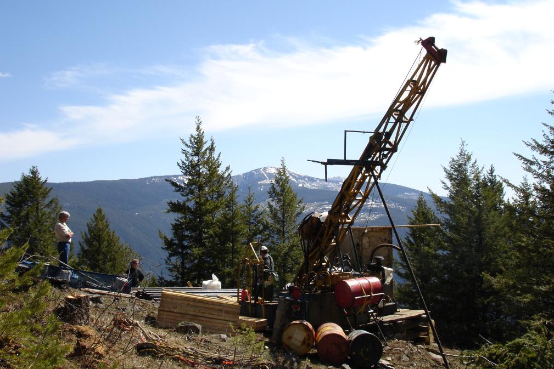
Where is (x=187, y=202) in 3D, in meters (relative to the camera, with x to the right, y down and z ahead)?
(-5.42, 1.07, 29.79)

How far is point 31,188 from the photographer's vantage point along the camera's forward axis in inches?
1341

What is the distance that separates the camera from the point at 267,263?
42.8 ft

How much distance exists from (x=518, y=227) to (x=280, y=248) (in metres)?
16.3

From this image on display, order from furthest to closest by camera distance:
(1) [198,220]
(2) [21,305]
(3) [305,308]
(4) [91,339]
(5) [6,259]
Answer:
(1) [198,220] > (3) [305,308] > (4) [91,339] > (2) [21,305] > (5) [6,259]

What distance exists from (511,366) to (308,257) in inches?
281

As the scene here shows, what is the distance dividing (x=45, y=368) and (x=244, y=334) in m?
5.36

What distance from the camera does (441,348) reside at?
1069 centimetres

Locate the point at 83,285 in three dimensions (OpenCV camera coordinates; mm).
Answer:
(-5161, 2691, 13118)

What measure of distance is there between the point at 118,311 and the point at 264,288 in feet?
12.5

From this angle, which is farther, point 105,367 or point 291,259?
point 291,259

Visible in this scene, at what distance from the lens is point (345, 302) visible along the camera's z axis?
471 inches

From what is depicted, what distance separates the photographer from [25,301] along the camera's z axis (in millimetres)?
5059

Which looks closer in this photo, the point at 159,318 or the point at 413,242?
the point at 159,318

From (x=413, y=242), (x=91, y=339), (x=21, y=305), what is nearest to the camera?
(x=21, y=305)

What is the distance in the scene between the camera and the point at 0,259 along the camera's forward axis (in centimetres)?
421

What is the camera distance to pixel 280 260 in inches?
1251

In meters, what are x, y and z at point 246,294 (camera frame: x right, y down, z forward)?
(-0.84, 3.02, 13.45)

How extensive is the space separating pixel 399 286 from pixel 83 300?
25.1m

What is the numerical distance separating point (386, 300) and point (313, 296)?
9.64 ft

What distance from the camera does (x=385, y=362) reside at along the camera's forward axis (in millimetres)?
10677

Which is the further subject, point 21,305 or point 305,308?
point 305,308

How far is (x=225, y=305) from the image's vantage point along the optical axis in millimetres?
11705
